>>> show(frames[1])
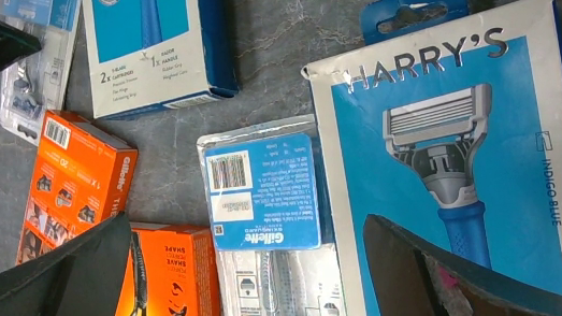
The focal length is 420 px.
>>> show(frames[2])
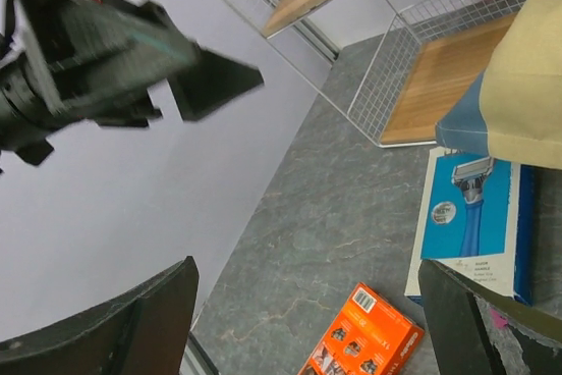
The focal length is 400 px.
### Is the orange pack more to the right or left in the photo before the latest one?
left

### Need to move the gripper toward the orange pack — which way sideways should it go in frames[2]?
right

